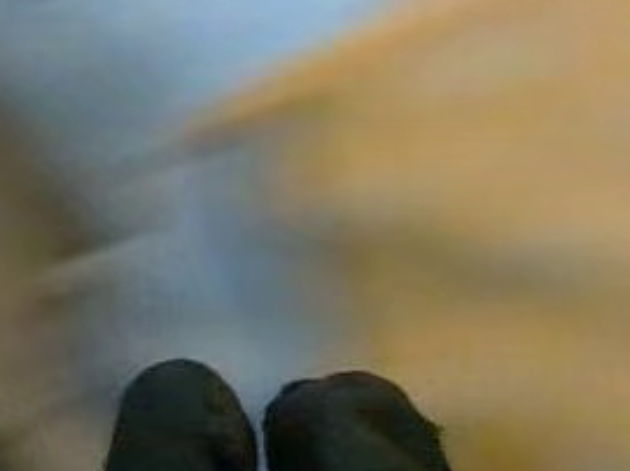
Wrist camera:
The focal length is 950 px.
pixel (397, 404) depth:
3.7 inches
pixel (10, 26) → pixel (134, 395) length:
5.1 inches
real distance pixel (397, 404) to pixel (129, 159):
3.8 inches
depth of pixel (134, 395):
3.8 inches
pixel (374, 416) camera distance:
3.4 inches
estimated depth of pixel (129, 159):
6.9 inches
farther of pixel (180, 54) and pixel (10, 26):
pixel (10, 26)
